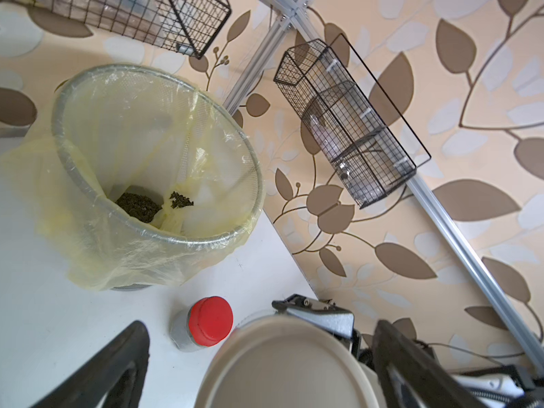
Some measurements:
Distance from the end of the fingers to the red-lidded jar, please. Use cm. 30.5 cm
